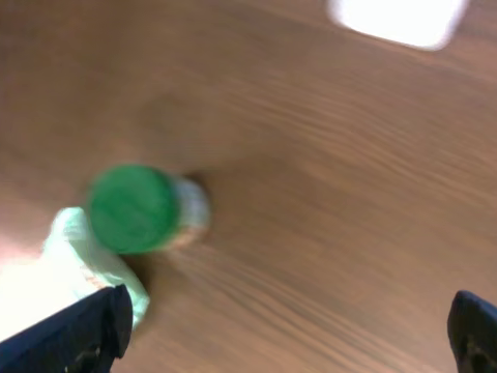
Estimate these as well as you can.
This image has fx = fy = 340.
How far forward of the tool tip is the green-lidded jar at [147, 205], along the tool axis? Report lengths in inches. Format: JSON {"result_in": 5.6}
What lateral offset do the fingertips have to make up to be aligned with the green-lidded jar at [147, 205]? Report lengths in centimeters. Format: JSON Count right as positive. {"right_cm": -9.8}
